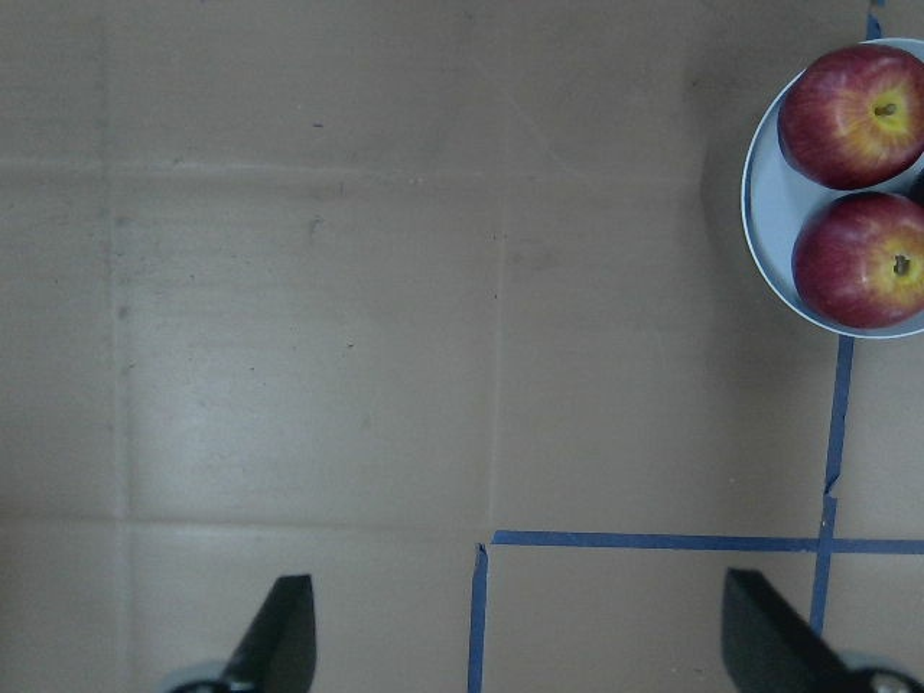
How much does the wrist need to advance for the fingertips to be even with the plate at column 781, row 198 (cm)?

27.7

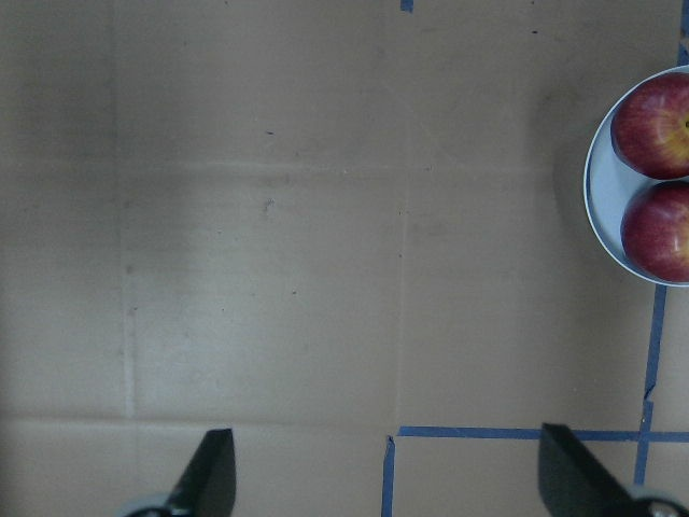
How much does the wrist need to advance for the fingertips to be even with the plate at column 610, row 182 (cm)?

27.6

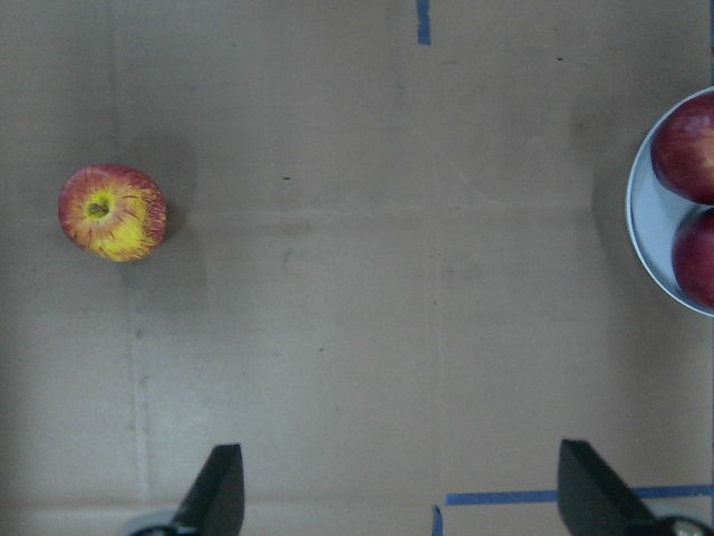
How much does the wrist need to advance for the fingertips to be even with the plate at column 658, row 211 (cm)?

25.8

